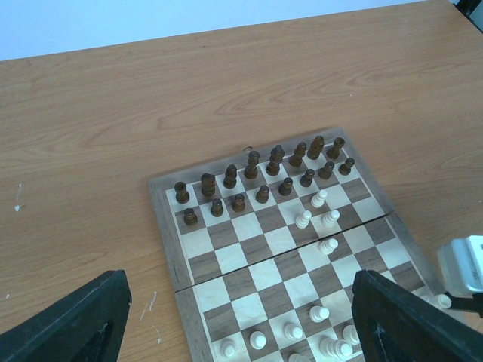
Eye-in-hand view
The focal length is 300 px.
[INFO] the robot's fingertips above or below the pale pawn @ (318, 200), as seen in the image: Below
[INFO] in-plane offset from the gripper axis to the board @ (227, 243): 1.5 cm to the left and 13.5 cm down
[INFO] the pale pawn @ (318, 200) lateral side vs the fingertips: Right
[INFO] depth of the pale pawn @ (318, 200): 35.9 cm
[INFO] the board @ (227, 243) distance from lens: 34.1 cm
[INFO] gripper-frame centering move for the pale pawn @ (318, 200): 9.4 cm to the right and 9.9 cm down
